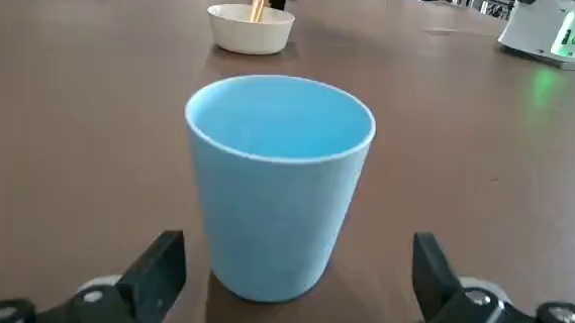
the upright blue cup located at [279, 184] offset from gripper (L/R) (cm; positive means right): -0.6
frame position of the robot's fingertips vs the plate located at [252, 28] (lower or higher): lower
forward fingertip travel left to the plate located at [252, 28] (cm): 35.5
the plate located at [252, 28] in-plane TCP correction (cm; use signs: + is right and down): [-8.6, -11.0]
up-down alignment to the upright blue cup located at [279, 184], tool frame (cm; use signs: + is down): -2.9
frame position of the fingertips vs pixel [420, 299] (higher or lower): higher
